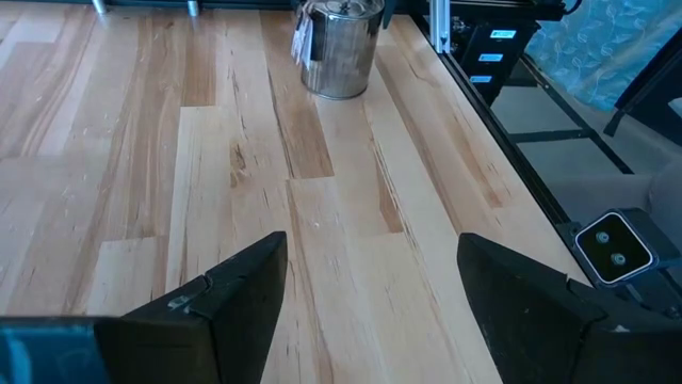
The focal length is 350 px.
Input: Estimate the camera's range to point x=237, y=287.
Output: 0.070 metres
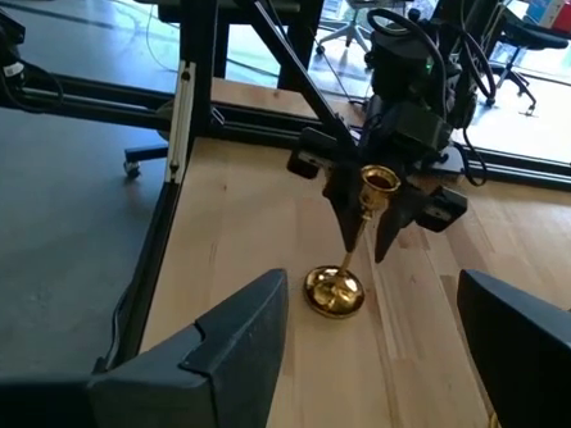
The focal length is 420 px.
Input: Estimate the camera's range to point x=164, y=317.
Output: 0.396 metres
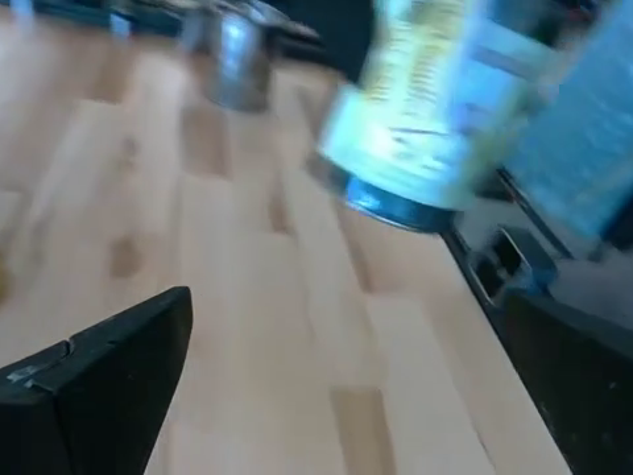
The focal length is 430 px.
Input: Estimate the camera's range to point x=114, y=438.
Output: 0.072 metres
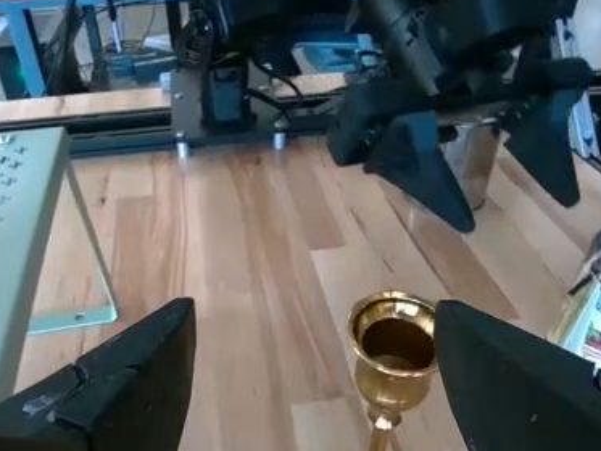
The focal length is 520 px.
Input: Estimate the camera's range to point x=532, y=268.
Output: 0.429 metres
